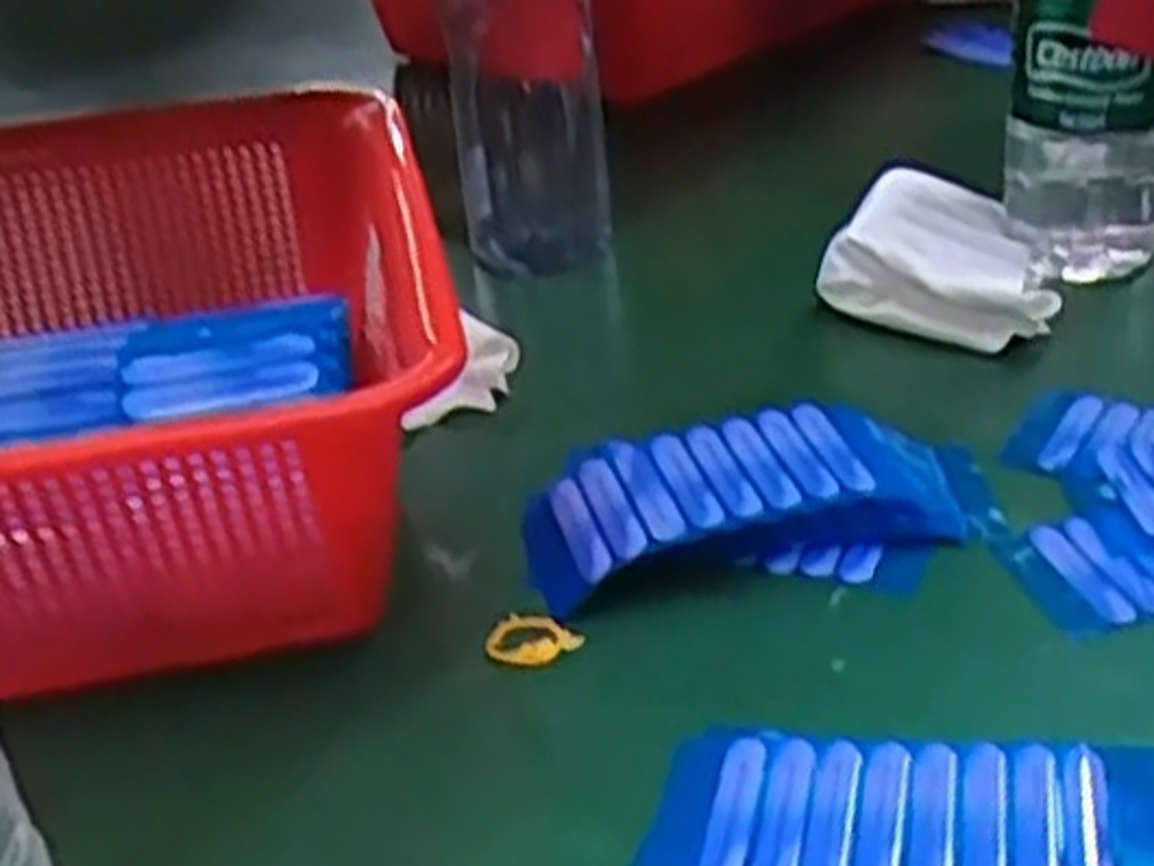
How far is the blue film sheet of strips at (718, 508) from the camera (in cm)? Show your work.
Endpoints: (522, 539), (939, 461)
Actual size ≈ 12.8 cm
Apparent size = √((939 − 522)² + (539 − 461)²) = 424 px
Focal length ≈ 1560 px
Distance from the camera = focal length × actual size ÷ apparent size = 1560 × 12.8 ÷ 424 = 47.1 cm
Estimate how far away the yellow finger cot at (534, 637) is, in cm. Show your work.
Endpoints: (486, 637), (583, 645)
Actual size ≈ 2.7 cm
Apparent size = √((583 − 486)² + (645 − 637)²) = 97 px
Distance from the camera = focal length × actual size ÷ apparent size = 1560 × 2.7 ÷ 97 = 43.4 cm
